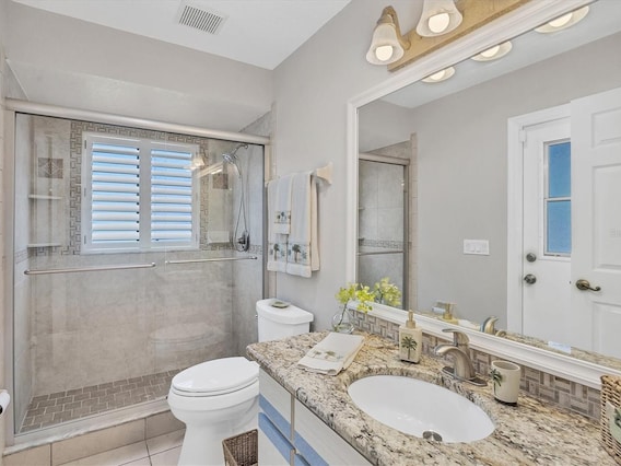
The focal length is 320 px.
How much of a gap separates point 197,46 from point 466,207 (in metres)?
1.99

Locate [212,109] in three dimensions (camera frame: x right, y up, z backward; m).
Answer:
(-0.75, 0.94, -2.43)

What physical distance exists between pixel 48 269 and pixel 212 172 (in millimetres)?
1338

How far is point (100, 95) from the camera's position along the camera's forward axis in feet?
7.02

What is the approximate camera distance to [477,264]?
1.17 m

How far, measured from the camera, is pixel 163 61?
2.07 metres

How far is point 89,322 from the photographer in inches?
96.1

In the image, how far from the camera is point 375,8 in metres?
1.52

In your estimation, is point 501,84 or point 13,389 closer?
point 501,84

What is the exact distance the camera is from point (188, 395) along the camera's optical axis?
162 centimetres

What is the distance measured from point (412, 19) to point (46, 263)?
2666 mm

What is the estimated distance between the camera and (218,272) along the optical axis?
270cm

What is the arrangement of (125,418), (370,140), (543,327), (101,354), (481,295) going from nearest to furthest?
(543,327) → (481,295) → (370,140) → (125,418) → (101,354)

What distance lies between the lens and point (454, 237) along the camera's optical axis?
1252 millimetres

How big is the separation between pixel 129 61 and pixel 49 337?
200 cm

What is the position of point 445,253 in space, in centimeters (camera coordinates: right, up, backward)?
(53, -8, -128)

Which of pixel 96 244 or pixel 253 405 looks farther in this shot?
pixel 96 244

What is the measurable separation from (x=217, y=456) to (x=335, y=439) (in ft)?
4.02

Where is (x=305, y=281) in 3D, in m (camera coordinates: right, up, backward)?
(-0.03, -0.31, -2.04)

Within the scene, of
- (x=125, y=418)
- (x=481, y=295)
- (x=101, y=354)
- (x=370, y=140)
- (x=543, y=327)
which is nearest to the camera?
(x=543, y=327)

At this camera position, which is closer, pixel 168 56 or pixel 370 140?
pixel 370 140

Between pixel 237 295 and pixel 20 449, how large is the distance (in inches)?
61.4

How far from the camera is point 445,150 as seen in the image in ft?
4.20
